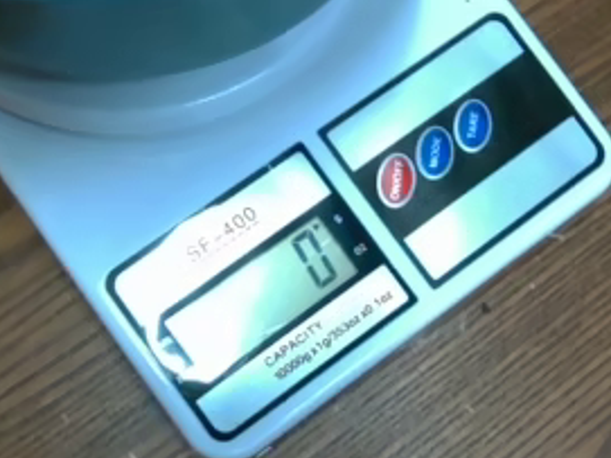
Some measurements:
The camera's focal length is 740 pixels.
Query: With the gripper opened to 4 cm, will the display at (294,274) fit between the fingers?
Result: yep
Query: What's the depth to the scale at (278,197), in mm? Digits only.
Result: 205
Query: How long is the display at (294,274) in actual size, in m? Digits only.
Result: 0.053
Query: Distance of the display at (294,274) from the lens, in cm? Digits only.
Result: 20.3
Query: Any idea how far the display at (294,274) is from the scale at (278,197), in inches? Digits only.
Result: 0.9
